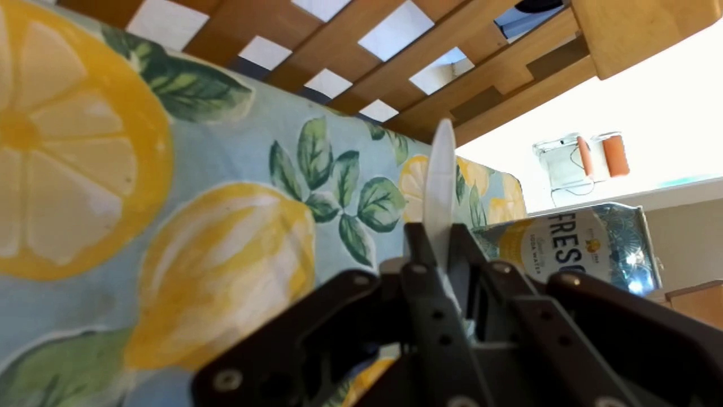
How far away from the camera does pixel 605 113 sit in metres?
3.711

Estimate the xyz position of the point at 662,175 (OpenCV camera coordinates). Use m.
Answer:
(2.446, -0.234, 3.396)

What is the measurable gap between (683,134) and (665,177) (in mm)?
373

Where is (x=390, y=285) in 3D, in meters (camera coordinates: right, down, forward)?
(0.008, 0.025, 0.129)

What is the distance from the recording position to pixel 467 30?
262mm

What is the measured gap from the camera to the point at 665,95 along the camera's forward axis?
3.449 meters

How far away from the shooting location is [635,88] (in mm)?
3574

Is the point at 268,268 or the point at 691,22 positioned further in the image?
the point at 691,22

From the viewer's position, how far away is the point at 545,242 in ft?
0.914

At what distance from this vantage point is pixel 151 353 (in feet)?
0.395

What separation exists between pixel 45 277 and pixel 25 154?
3.3 centimetres

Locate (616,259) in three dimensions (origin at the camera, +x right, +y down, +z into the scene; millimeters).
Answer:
(154, 34, 253)

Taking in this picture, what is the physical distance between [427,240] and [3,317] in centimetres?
12.2

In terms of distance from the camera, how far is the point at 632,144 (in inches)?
140.50

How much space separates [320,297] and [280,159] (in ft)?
0.287

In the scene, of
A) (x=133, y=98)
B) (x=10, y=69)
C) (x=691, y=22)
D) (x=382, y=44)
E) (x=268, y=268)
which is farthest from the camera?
(x=691, y=22)

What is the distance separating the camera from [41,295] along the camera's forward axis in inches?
4.06

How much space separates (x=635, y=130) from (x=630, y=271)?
4.020 metres

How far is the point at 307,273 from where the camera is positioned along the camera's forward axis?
0.180 m

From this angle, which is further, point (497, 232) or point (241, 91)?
point (497, 232)

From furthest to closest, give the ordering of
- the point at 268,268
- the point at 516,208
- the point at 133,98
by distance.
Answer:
1. the point at 516,208
2. the point at 268,268
3. the point at 133,98

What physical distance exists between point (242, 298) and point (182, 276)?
0.024m

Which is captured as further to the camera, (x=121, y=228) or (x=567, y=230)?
(x=567, y=230)
